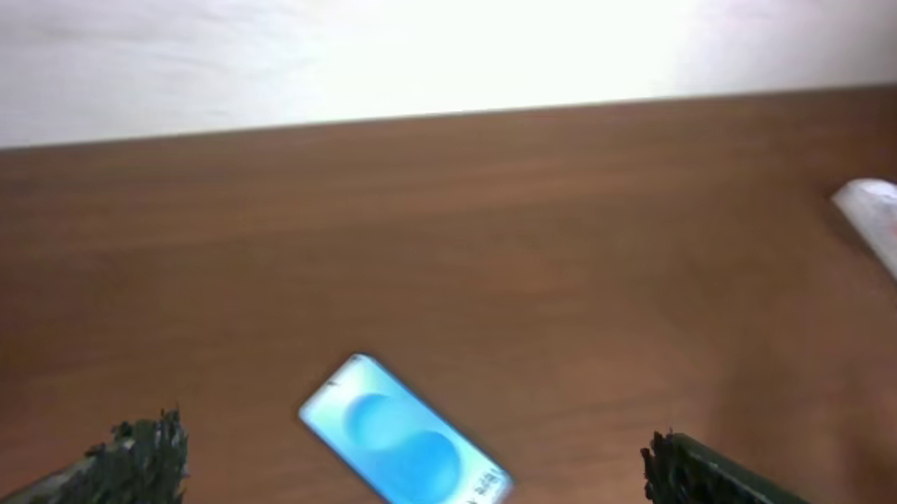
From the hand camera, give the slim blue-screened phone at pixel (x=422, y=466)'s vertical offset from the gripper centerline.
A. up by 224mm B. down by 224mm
B
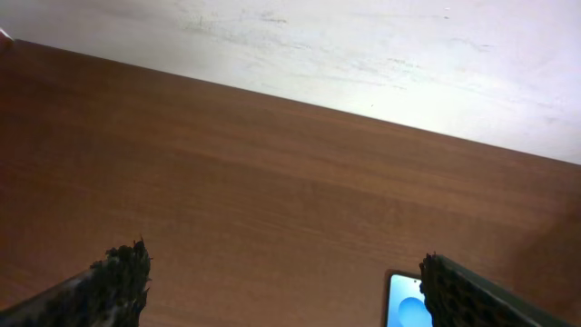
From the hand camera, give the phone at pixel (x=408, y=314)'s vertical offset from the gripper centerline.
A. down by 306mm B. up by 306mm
A
